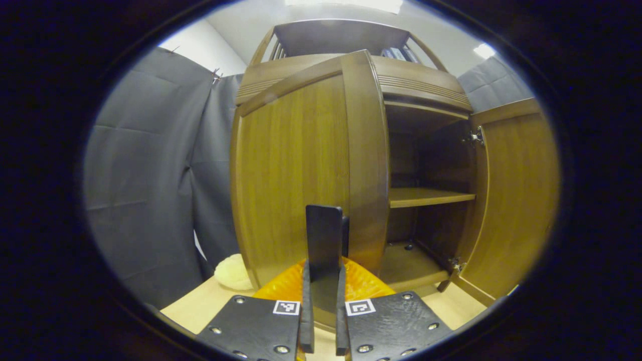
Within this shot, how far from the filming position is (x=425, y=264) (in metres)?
0.386

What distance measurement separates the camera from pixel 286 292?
8.2 centimetres

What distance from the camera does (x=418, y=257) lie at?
1.453 feet

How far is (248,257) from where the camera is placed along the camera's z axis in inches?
11.06

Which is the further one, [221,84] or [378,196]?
[221,84]

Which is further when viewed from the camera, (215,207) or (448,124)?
(215,207)

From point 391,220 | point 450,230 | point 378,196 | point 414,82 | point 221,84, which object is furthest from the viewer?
point 221,84

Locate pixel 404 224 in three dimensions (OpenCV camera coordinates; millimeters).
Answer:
(361, 211, 603)

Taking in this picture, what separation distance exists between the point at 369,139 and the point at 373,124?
17mm

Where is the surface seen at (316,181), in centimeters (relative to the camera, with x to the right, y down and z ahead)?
(-0.4, -0.1, 17.2)

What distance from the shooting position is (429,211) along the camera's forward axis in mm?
510

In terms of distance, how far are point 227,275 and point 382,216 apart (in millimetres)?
546

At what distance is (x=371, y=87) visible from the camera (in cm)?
12.7

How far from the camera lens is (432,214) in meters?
0.485

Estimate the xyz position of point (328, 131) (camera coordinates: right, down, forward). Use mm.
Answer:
(8, -61, 163)

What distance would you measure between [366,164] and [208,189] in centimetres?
93.0

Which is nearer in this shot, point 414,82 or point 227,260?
point 414,82

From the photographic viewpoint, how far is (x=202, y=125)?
779mm

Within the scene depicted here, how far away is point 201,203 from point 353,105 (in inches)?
38.26

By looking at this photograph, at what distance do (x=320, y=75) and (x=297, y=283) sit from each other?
0.800ft

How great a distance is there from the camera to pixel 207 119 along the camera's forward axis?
791 millimetres

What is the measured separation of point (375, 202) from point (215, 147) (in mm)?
974

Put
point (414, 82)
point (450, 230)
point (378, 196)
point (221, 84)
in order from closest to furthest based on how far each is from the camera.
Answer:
1. point (378, 196)
2. point (414, 82)
3. point (450, 230)
4. point (221, 84)
